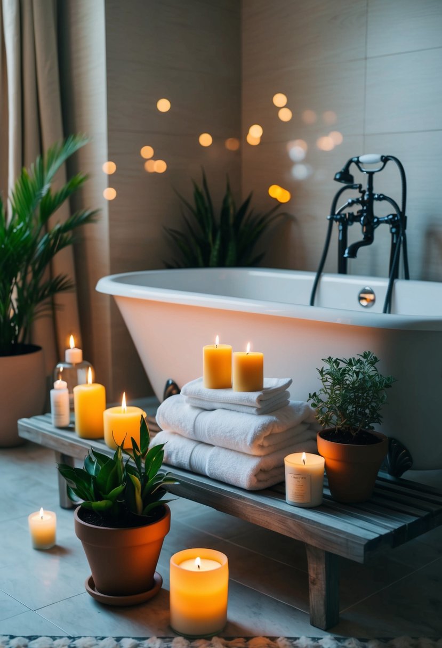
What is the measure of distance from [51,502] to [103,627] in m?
0.83

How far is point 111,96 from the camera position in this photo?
314cm

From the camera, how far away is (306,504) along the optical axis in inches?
63.5

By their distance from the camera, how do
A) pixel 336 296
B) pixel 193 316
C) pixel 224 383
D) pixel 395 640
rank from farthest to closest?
pixel 336 296, pixel 193 316, pixel 224 383, pixel 395 640

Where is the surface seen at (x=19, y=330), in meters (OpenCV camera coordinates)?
(-0.84, 0.03, 2.98)

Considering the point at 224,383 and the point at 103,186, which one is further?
the point at 103,186

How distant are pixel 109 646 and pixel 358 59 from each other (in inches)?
100

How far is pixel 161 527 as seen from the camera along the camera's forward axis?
5.40ft

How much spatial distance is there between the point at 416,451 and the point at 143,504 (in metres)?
0.75

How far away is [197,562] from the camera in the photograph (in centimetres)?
153

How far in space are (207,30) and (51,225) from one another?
1.22 meters

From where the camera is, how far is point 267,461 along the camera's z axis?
5.67 feet

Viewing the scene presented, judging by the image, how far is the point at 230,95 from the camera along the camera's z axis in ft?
11.9

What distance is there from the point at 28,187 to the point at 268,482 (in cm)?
174

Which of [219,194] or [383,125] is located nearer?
[383,125]

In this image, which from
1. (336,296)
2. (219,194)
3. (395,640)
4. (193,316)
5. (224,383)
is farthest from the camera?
(219,194)

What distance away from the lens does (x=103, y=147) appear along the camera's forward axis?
10.4 feet

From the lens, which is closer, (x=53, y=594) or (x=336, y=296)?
(x=53, y=594)

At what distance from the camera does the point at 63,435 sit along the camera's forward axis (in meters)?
2.21

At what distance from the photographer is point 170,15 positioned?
10.9ft

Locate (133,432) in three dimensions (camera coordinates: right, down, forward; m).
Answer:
(-0.25, 0.31, 2.03)

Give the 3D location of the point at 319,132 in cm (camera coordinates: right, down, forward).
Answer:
(45, -87, 328)

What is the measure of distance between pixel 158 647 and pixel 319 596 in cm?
36
